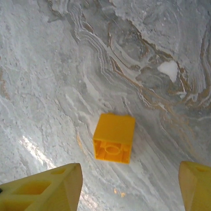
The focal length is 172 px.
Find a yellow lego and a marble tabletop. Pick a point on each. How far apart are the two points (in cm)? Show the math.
Yellow lego: pixel (114, 137), depth ~ 13.6 cm
Marble tabletop: pixel (185, 66), depth ~ 17.0 cm
Difference in the image plane ~ 9.4 cm
Depth difference = 17.0 - 13.6 = 3.4 cm
Distance = sqrt(difference in the image plane**2 + depth difference**2) = sqrt(9.4**2 + 3.4**2) = 10.0 cm
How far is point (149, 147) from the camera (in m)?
0.16
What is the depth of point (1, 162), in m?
0.17
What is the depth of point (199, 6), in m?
0.18
